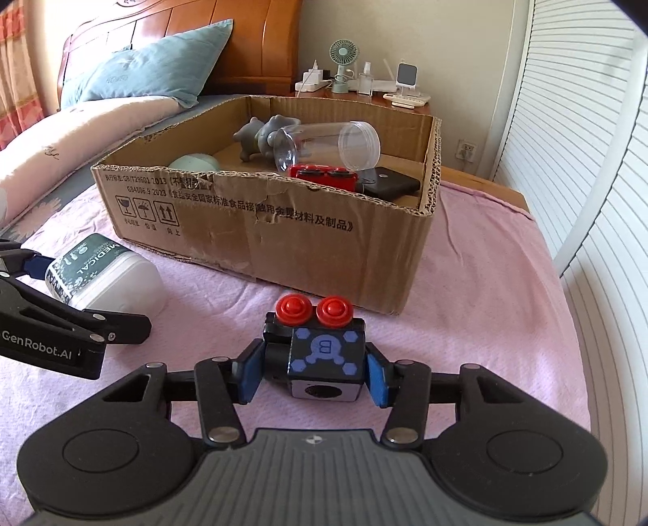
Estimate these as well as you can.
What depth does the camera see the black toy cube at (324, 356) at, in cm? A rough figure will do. 12 centimeters
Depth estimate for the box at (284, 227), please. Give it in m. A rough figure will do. 0.16 meters
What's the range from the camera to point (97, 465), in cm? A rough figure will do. 4 centimeters
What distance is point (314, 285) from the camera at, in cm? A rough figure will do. 18 centimeters
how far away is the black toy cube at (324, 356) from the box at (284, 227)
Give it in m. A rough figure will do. 0.07 meters
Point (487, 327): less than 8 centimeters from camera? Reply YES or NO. NO
